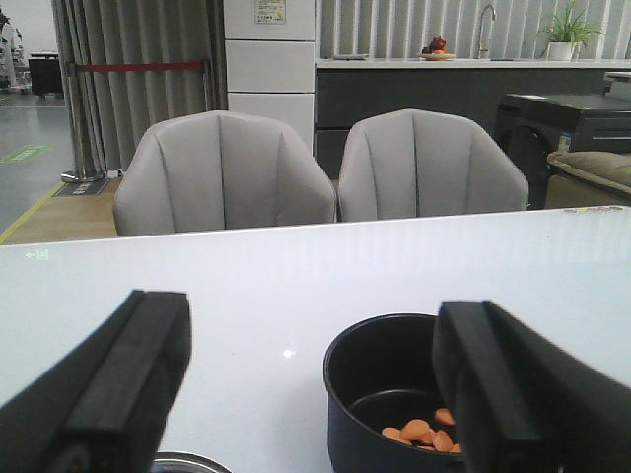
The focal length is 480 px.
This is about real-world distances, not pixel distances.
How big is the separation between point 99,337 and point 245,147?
3.557ft

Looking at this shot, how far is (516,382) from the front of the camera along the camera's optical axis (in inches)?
3.34

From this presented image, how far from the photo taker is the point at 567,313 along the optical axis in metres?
0.64

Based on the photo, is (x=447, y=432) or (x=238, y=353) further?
(x=238, y=353)

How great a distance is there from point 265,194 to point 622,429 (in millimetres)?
1105

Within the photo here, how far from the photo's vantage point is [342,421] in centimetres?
34.8

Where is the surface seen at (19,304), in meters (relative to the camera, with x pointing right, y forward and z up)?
(-0.388, 0.637, -0.118)

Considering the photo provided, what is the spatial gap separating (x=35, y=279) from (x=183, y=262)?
0.676 feet

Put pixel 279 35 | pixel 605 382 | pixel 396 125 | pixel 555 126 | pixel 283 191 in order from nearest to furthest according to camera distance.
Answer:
pixel 605 382
pixel 283 191
pixel 396 125
pixel 555 126
pixel 279 35

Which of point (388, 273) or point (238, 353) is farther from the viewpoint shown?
point (388, 273)

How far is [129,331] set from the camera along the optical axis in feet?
0.30

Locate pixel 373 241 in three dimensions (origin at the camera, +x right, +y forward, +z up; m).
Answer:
(0.100, 0.852, -0.048)

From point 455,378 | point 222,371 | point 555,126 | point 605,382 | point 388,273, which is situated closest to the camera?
point 605,382

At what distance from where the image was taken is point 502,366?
89mm

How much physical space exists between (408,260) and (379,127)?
1.770ft

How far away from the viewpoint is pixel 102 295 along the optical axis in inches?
26.17

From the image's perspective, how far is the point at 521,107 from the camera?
2236 millimetres

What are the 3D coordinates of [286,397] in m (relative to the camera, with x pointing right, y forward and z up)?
(-0.030, 0.480, -0.181)

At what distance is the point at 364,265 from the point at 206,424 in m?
0.38

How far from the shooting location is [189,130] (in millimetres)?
1121

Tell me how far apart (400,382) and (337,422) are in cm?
14.1

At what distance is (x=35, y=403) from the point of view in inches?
2.84

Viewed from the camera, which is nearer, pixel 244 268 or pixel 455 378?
pixel 455 378
